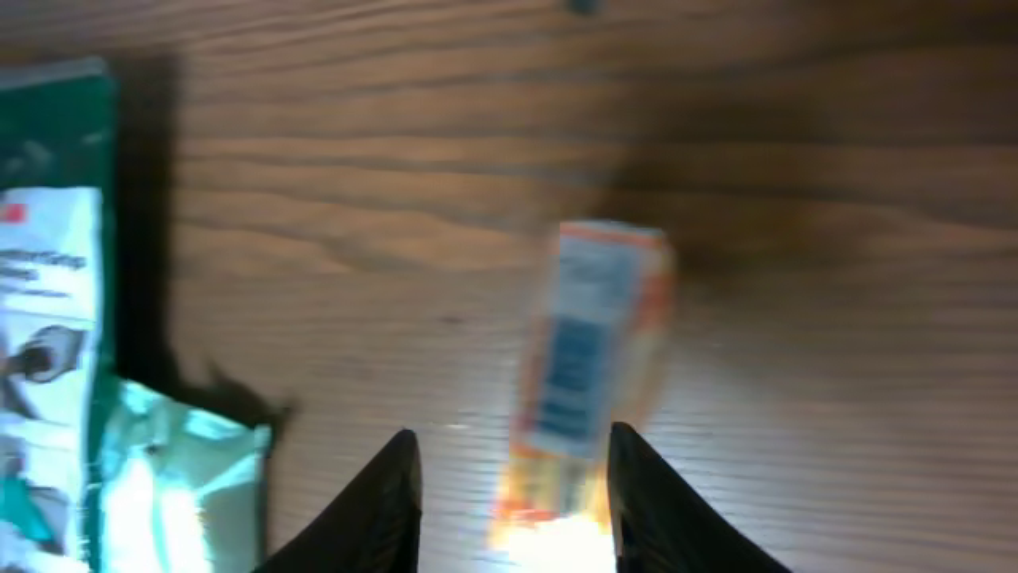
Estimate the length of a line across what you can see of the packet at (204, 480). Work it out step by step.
Actual size ~ 5.4 cm
Edge pixels: (103, 475), (262, 484)
Size in pixels = sqrt((262 - 103)**2 + (484 - 475)**2) = 159 px
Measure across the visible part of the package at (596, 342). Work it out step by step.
Actual size ~ 6.2 cm
Edge pixels: (562, 519), (620, 225)
Size in pixels = sqrt((620 - 562)**2 + (519 - 225)**2) = 300 px
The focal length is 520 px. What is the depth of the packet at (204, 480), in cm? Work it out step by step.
Distance = focal length * actual size / size in pixels = 520 * 5.4 / 159 = 17.7 cm
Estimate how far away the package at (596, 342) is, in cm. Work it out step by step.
Distance = focal length * actual size / size in pixels = 520 * 6.2 / 300 = 10.7 cm
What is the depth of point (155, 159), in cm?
21.0
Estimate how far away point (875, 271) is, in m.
0.134
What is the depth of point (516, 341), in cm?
16.5
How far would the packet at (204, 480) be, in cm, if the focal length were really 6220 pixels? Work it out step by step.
Distance = focal length * actual size / size in pixels = 6220 * 5.4 / 159 = 211.2 cm
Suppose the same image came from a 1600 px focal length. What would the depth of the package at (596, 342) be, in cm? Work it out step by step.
Distance = focal length * actual size / size in pixels = 1600 * 6.2 / 300 = 33.1 cm
